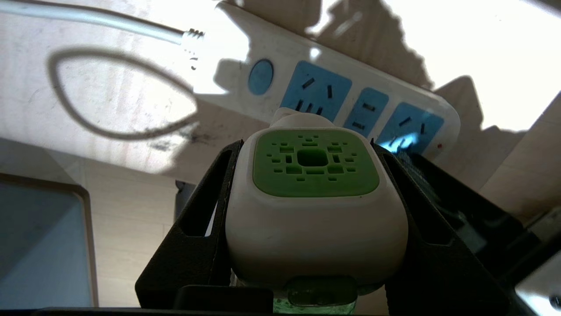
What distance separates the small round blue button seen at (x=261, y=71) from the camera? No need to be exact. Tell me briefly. Around 6 inches.
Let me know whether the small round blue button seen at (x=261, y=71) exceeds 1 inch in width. No.
